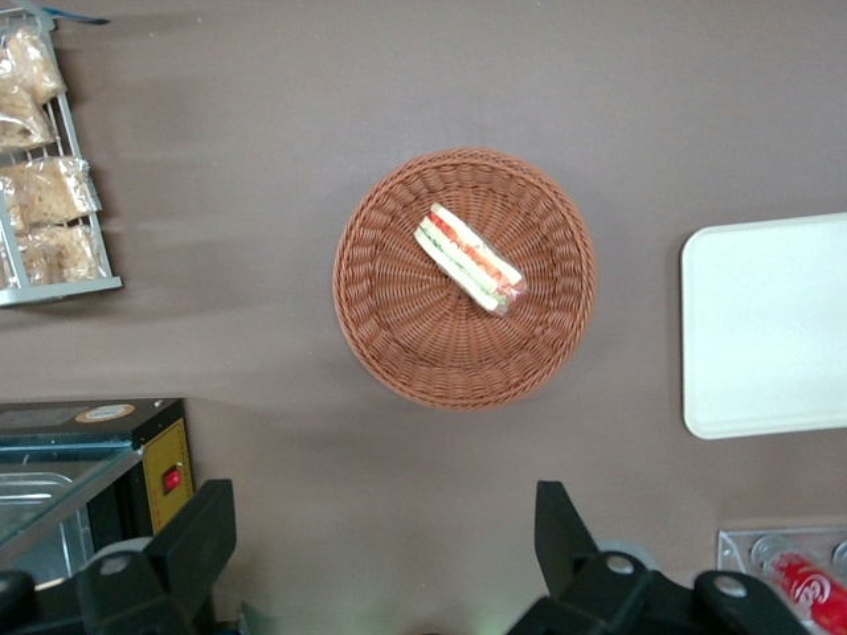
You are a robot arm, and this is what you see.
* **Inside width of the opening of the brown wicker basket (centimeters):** 28 cm
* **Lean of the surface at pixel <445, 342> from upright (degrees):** 87°
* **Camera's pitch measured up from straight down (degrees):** 9°
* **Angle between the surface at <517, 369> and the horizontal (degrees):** 50°
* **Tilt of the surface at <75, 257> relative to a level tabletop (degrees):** 12°
